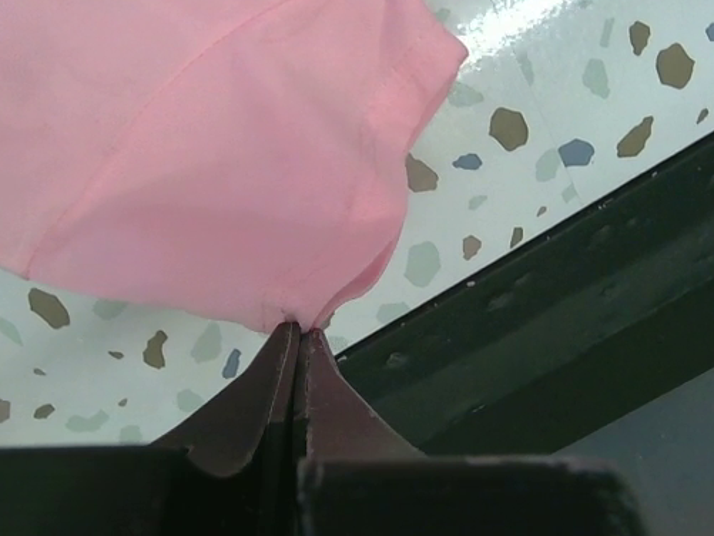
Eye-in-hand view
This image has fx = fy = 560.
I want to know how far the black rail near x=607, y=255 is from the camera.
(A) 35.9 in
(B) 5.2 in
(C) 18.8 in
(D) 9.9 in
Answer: D
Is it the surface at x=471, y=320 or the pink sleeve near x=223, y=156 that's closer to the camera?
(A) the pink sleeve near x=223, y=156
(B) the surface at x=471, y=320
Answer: A
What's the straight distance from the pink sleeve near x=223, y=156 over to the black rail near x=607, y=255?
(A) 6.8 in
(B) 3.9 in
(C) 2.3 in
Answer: A
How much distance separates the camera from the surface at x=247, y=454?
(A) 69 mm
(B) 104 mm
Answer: A
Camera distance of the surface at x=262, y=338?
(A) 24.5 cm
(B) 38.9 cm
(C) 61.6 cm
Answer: A
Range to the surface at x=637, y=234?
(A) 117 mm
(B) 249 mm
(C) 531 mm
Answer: B
